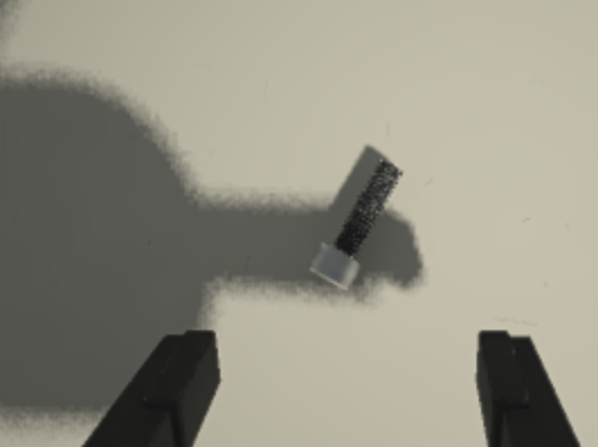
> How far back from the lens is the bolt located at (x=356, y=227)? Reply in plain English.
5.9 inches.
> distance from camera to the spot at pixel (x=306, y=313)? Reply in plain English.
6.3 inches, roughly.
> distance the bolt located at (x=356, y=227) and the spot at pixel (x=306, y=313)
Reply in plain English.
1.1 inches or so.
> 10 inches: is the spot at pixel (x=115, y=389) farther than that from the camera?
No
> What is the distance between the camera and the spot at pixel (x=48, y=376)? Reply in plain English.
The depth is 6.9 inches.
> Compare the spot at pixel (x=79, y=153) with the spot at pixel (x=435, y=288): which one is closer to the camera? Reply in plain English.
Pretty sure it's the spot at pixel (x=435, y=288).
